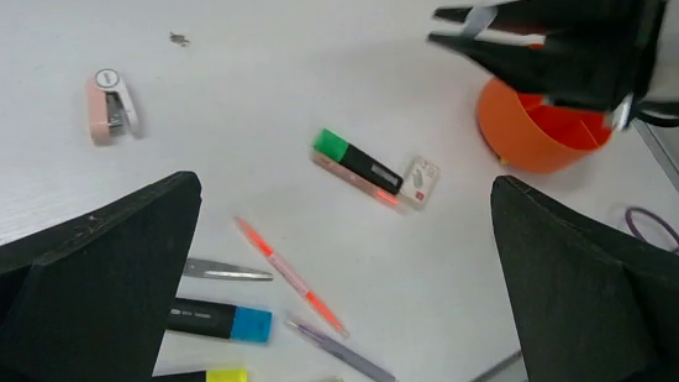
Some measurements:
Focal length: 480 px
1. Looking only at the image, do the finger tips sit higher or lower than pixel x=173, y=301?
higher
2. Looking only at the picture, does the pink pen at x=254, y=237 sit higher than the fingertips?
no
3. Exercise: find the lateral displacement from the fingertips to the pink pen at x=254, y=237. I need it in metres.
left: 0.094 metres
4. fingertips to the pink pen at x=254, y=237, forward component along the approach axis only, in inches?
approx. 4.9 inches
